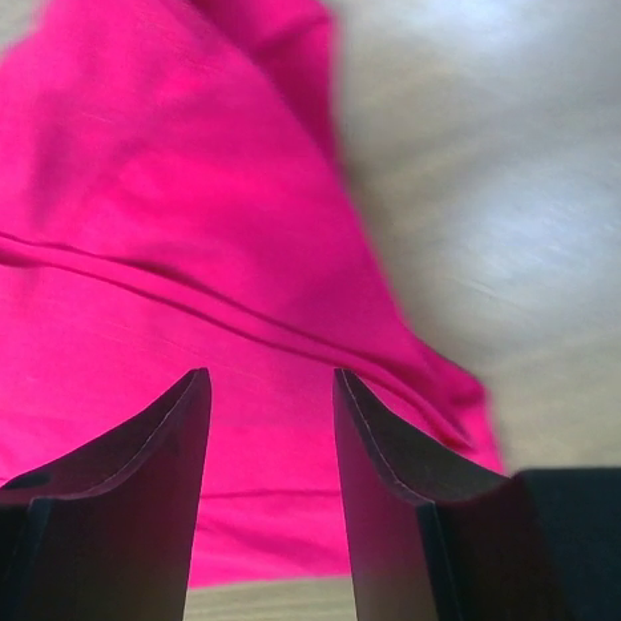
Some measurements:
the red fabric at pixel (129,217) along-axis offset from fingertips (m) ... 0.066
the red fabric left/right from fingers (m; use signs: + is left) ... 0.051
